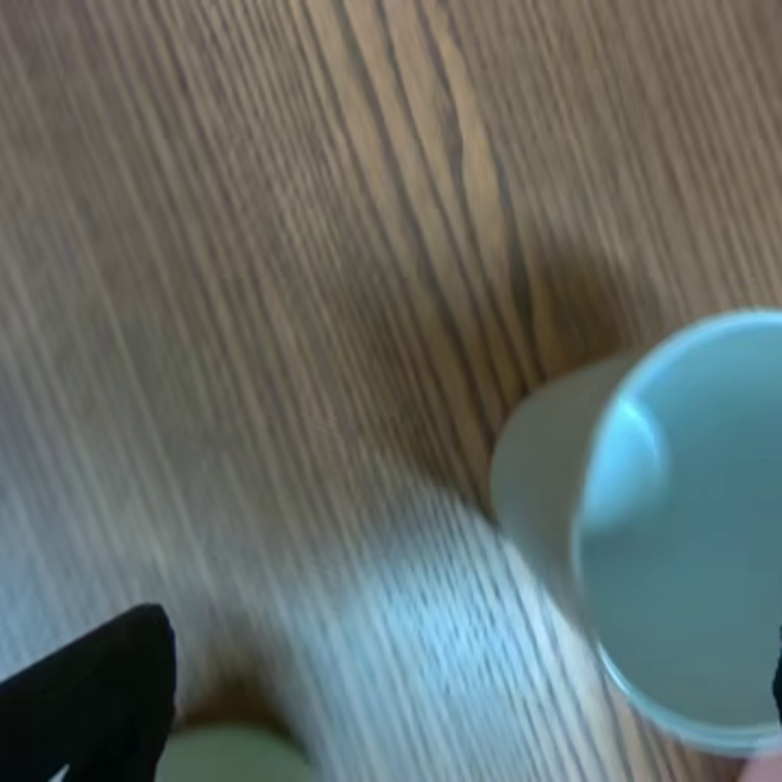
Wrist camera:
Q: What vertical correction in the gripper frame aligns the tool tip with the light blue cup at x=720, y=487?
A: 3.1 cm down.
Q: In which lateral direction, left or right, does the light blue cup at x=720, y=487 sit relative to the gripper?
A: Right!
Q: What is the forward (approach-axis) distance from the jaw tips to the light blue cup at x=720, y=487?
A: 8.4 cm.
